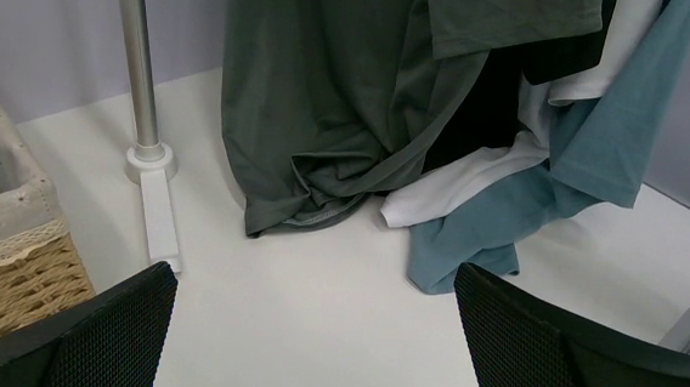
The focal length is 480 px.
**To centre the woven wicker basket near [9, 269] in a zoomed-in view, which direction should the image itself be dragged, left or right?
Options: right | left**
right

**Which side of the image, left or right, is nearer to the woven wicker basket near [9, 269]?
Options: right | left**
left

